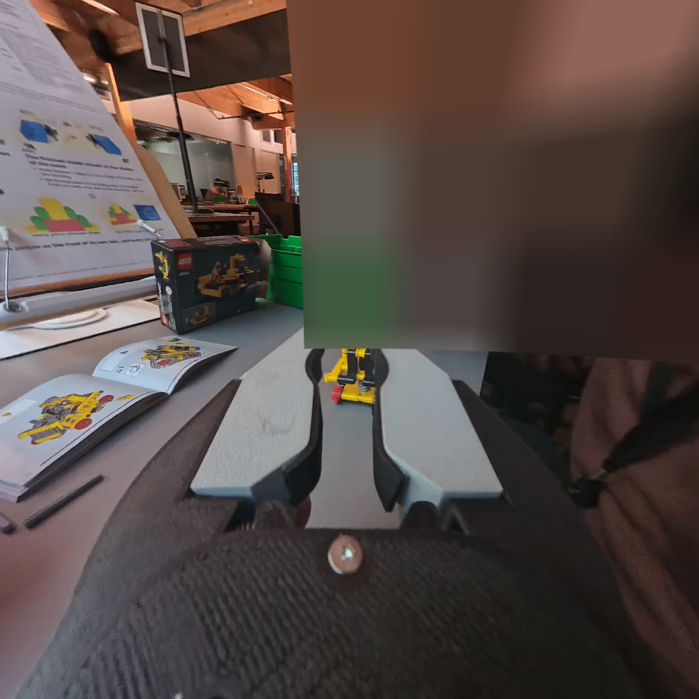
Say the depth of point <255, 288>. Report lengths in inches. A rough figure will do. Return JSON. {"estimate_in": 19}
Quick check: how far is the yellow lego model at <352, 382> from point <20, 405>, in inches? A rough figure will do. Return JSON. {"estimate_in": 11}
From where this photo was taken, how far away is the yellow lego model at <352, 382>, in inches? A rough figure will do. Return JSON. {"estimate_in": 11}
